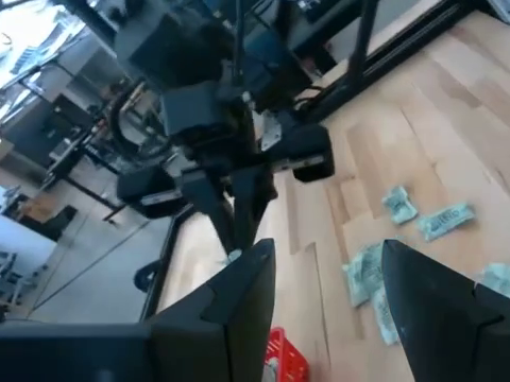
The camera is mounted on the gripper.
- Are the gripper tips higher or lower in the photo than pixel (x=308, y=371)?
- In the photo, the gripper tips appear higher than pixel (x=308, y=371).
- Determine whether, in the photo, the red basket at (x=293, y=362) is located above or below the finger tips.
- In the photo, the red basket at (x=293, y=362) is below the finger tips.
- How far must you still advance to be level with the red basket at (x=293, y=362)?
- Around 156 millimeters forward.
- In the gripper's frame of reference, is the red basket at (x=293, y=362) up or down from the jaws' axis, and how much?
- You'd move 207 millimeters down.
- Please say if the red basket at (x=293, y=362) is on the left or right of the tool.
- Left, as far as I can tell.
